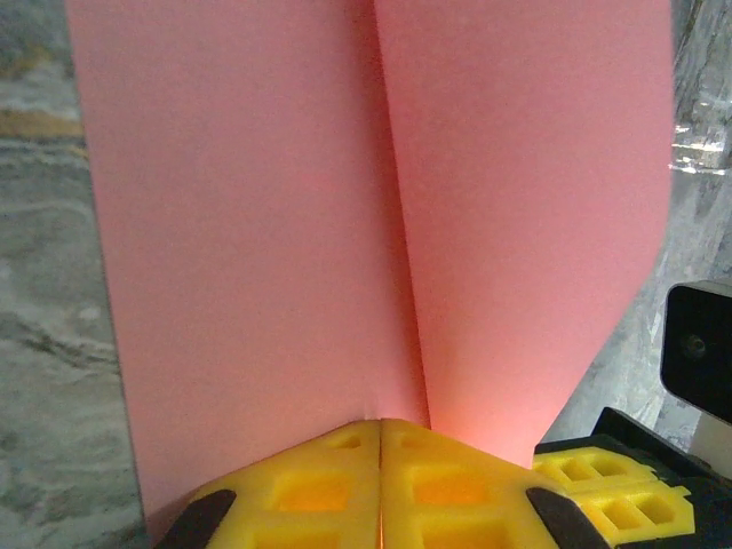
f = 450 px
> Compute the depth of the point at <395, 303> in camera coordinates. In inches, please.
Depth: 3.4 in.
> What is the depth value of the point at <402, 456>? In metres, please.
That's 0.072 m.
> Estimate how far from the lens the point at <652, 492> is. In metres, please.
Around 0.128 m.
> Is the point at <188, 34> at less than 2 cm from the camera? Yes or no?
no
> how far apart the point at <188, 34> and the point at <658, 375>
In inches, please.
They're about 18.7 in apart.
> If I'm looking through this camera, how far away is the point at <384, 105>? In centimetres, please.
7.1 cm.
